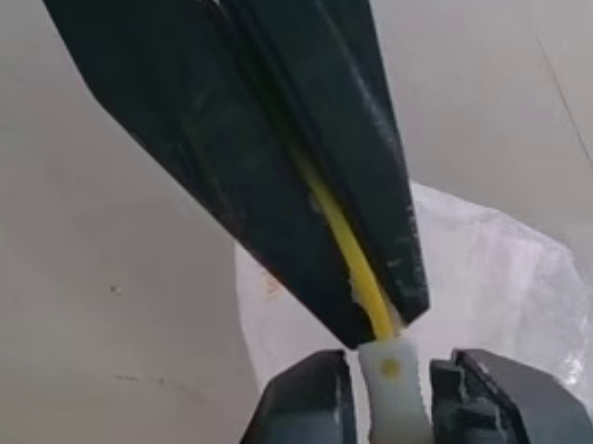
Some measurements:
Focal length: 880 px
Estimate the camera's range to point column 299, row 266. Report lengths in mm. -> Point column 299, row 266 sits about 100 mm away.
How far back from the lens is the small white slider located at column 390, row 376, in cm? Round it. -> Approximately 9 cm.
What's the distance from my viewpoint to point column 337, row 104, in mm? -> That's 98 mm.
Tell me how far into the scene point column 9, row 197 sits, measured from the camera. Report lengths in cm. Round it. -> That's 18 cm.
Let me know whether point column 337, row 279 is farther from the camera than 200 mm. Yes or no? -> no
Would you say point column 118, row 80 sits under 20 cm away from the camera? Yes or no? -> yes
